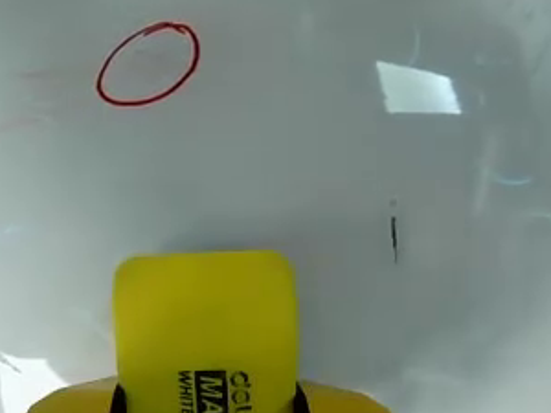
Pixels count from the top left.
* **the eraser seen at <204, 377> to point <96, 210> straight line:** 3.1 in
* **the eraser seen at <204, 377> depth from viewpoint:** 3.4 in
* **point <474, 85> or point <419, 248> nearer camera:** point <419, 248>
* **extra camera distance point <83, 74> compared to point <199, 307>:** 2.0 in
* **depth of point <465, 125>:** 6.4 in
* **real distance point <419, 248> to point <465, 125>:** 2.5 in
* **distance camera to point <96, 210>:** 5.2 in
